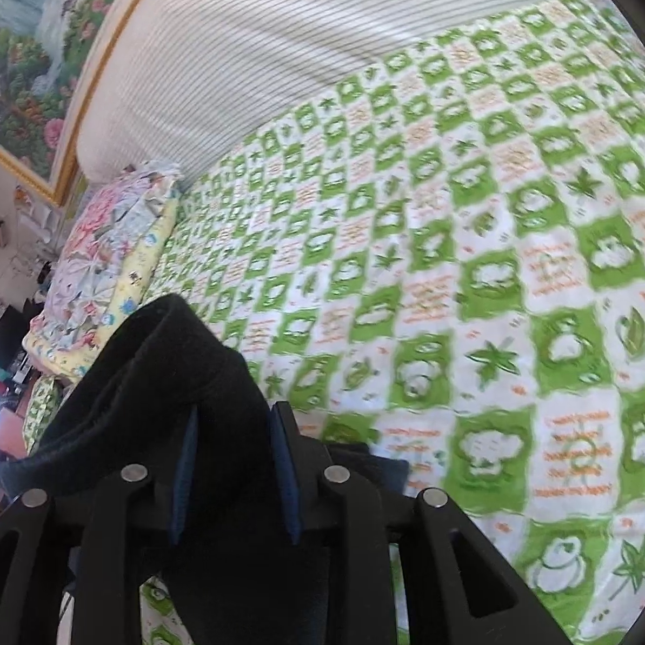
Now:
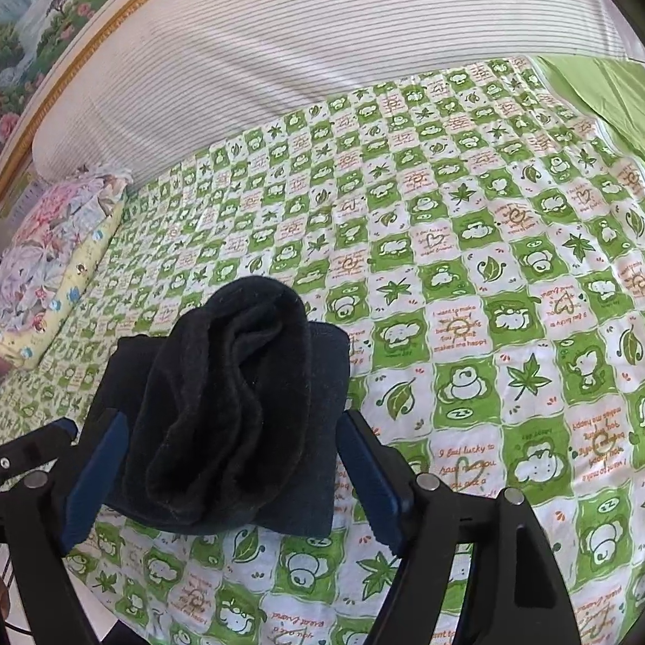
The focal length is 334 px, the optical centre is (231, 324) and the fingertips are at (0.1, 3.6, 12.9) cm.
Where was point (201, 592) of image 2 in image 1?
out of view
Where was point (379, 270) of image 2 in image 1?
[472, 317]
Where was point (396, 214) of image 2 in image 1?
[493, 217]
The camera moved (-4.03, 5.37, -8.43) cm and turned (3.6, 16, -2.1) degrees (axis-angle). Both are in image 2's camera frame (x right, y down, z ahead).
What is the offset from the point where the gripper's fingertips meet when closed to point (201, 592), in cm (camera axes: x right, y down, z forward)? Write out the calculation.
Match in image 1: out of view, so can't triangulate
Estimated depth ~ 16.4 cm
Right of the camera ~ -2.0 cm
Down from the camera ~ 17.5 cm
From the fingertips = (right, down, depth) - fingertips = (-2.0, 17.5, 16.4) - (0.1, 3.6, 12.9) = (-2.1, 13.9, 3.5) cm
Would the fingertips close on that exact spot? no
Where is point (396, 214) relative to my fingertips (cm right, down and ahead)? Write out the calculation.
Match in image 1: (493, 217)
Lens distortion: large, but it has little effect on this depth
Without the rotation = (493, 217) rotated by (-3.6, -16, 2.1) degrees = (367, 260)
Parallax in y = 260 - 214 = 46 px
Pixels from centre = 260 - 324 = -64 px
Depth = (focal length * move down - pixels from centre * move ahead) / parallax = (334 * 5.37 - (-64) * (-8.43)) / 46 = (1793.58 - 539.52) / 46 = 1254.06 / 46 = 27.3 cm
Right of the camera ~ 15.5 cm
Down from the camera ~ -10.2 cm
From the fingertips = (right, down, depth) - fingertips = (15.5, -10.2, 27.3) - (0.1, 3.6, 12.9) = (15.4, -13.8, 14.4) cm
Would the fingertips close on that exact spot? no
